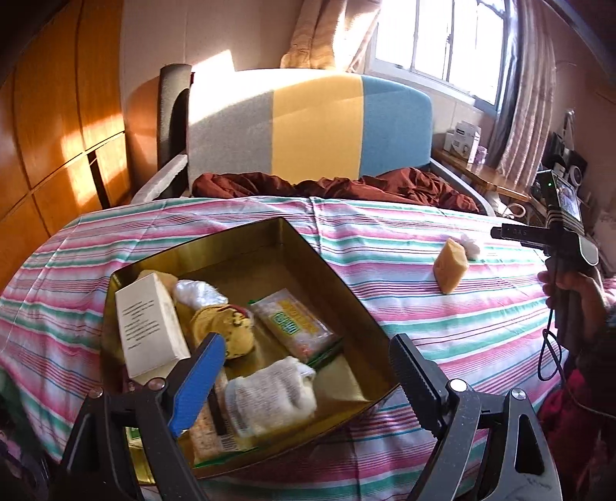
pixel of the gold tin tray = <338, 281>
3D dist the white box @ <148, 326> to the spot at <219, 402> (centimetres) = 9.2
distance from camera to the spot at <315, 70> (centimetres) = 74.9
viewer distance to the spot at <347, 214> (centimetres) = 46.8
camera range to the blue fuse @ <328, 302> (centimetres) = No blue fuse visible
